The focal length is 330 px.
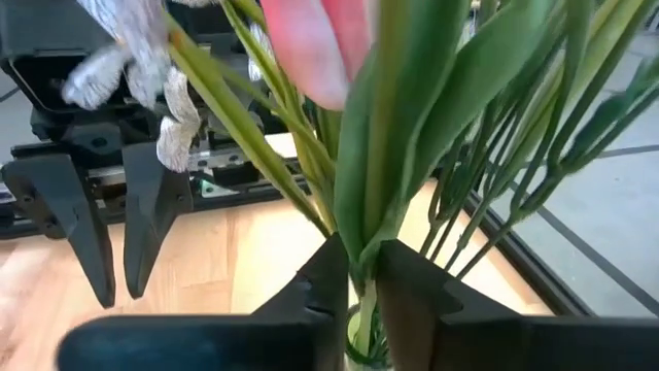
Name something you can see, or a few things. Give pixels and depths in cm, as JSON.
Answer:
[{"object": "pink bud", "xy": [320, 46], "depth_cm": 9.4}]

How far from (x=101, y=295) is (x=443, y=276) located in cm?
15.1

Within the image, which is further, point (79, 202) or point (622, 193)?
point (622, 193)

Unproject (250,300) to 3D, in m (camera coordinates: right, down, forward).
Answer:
(-0.080, 0.111, 0.328)

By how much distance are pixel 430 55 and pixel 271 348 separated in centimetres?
7.9

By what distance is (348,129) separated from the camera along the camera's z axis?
0.315 feet

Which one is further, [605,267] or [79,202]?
[605,267]

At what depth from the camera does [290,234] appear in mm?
404

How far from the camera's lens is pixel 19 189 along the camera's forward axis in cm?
16.0

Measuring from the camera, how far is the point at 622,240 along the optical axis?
1.68 metres

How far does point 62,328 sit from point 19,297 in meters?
0.07

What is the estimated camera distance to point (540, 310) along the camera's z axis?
323mm

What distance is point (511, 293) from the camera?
1.113 ft

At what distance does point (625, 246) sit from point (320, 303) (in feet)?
7.15

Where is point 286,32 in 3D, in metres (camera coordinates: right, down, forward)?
(-0.013, -0.044, 0.093)

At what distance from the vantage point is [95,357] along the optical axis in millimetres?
35

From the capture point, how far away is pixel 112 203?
184 mm

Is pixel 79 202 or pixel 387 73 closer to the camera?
pixel 387 73
